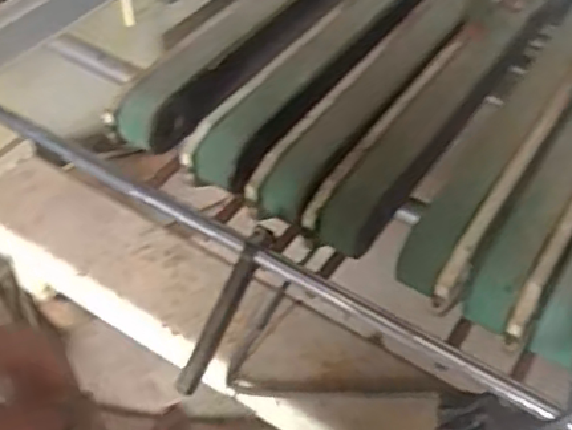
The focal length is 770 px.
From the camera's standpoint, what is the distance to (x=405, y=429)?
113.6 cm

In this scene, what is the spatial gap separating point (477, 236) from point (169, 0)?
1128 mm

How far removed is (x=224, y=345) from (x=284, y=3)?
548 millimetres

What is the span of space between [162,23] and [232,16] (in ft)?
2.568

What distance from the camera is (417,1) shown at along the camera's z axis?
98.4 cm

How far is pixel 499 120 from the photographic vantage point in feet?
2.760

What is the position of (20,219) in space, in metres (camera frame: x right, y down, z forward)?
(-0.467, 0.006, 1.410)

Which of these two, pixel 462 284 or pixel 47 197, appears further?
pixel 47 197

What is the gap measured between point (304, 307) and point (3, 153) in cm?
61.6

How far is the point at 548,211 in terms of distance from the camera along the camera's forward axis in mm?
739

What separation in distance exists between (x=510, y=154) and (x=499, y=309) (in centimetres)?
18.0

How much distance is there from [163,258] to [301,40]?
0.556 m

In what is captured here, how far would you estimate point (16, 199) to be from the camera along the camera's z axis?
4.732 ft

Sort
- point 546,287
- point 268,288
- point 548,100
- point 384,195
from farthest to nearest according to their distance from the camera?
point 268,288
point 548,100
point 384,195
point 546,287

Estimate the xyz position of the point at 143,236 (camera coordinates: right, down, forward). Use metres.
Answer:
(-0.247, 0.037, 1.382)

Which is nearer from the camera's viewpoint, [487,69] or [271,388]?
[487,69]

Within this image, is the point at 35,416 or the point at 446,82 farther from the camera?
the point at 446,82

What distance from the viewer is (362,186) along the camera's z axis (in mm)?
767

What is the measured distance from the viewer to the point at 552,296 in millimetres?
684

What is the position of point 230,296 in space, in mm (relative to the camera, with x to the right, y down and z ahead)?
(-52, 77, 752)

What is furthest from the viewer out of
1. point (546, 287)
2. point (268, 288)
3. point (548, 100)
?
point (268, 288)

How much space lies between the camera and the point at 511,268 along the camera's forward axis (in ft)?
2.307

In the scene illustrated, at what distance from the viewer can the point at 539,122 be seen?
0.829 metres
